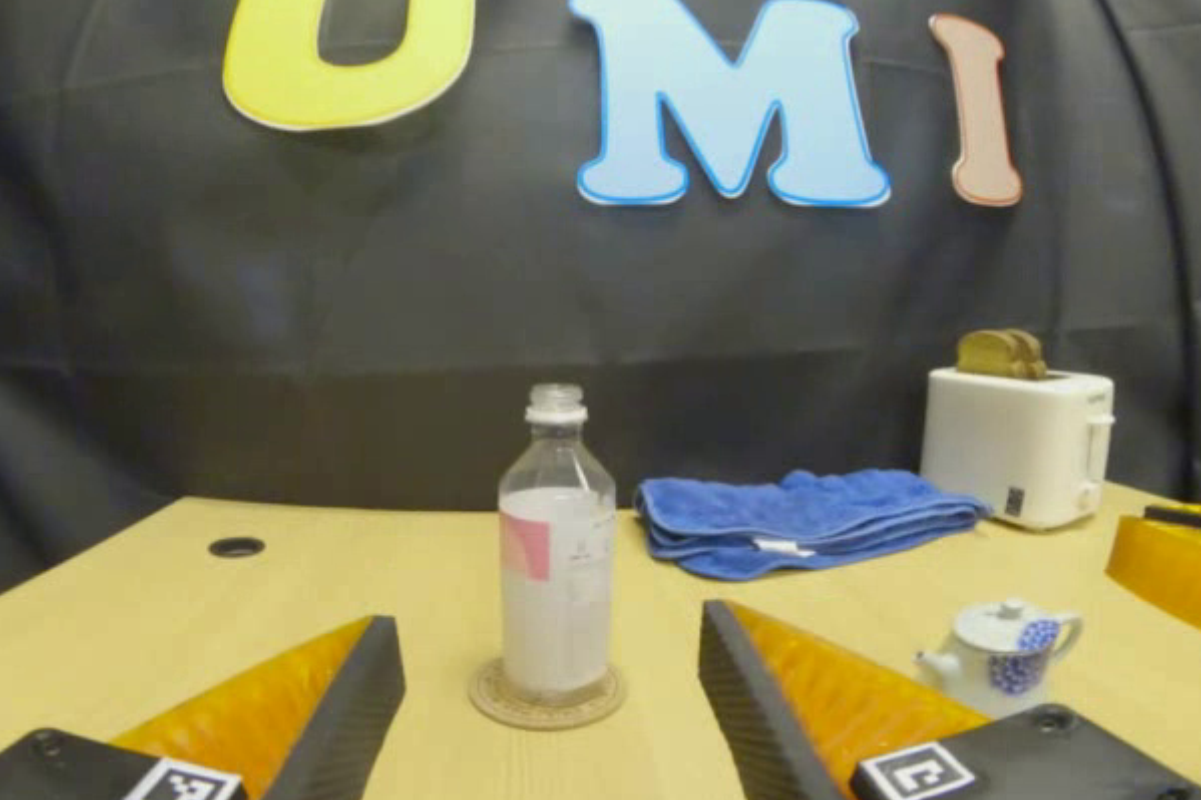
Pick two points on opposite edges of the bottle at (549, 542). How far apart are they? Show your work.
Real span ≈ 5.7 cm
Endpoints: (502, 542), (612, 542)
Apparent span = 612 - 502 = 110 px
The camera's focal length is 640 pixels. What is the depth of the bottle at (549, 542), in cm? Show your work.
Depth = focal length * real span / apparent span = 640 * 5.7 / 110 = 33.2 cm
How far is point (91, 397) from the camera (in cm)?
66.6
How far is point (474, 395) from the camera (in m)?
0.673
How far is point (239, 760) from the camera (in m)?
0.075
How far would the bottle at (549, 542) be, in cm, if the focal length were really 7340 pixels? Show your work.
Depth = focal length * real span / apparent span = 7340 * 5.7 / 110 = 380.3 cm
